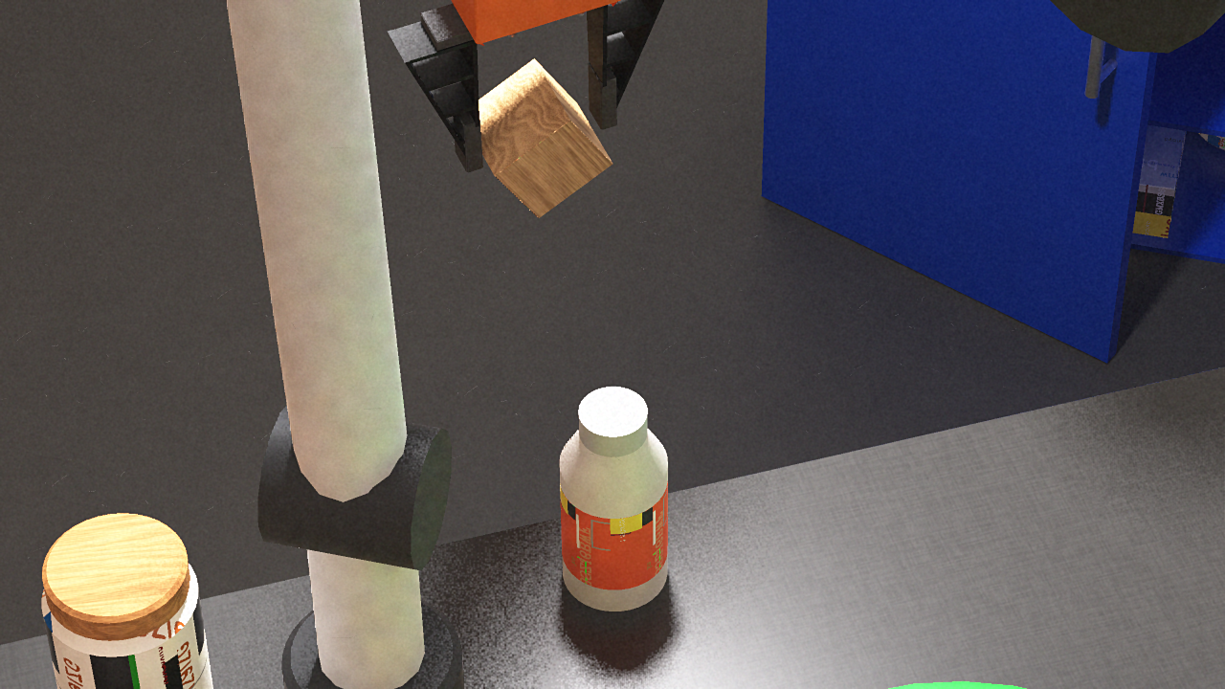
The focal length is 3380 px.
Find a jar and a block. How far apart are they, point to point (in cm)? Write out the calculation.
Jar: pixel (123, 608), depth ≈ 135.6 cm
Block: pixel (538, 140), depth ≈ 159.3 cm
Difference across the image ≈ 25.8 cm
Depth difference = 159.3 - 135.6 = 23.7 cm
Straight-line distance = sqrt(difference across the image^2 + depth difference^2) = sqrt(25.8^2 + 23.7^2) = 35.0 cm
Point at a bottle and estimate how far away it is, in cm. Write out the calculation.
Pixel: (613, 504)
Edges: (560, 499), (667, 499)
Apparent size = 667 - 560 = 107 px
Physical size ≈ 4.7 cm
Distance from the camera = focal length * physical size / apparent size = 3380 * 4.7 / 107 = 148.5 cm
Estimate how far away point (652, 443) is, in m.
1.484
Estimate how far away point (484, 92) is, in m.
3.049
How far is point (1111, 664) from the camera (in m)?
1.506
